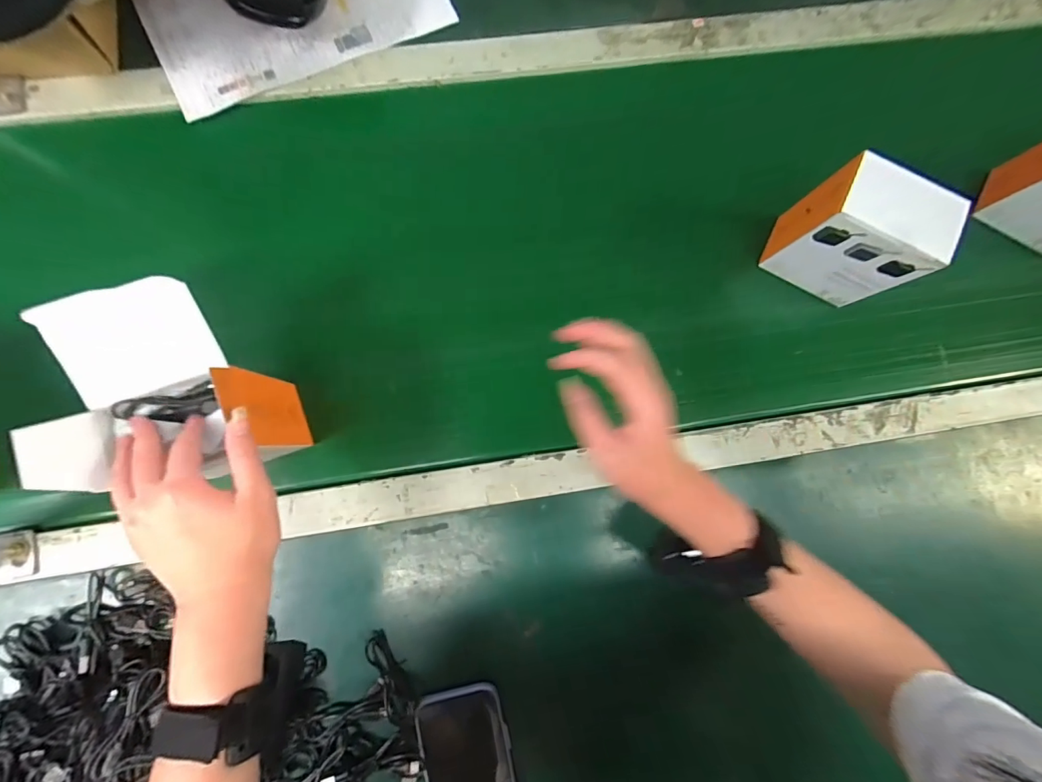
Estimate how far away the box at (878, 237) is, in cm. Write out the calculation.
Edge pixels: (802, 198), (943, 268)
Real span ≈ 14.2 cm
Apparent span = √((943 - 802)² + (268 - 198)²) = 157 px
Focal length ≈ 440 px
Distance from the camera = focal length · real span / apparent span = 440 · 14.2 / 157 = 39.8 cm
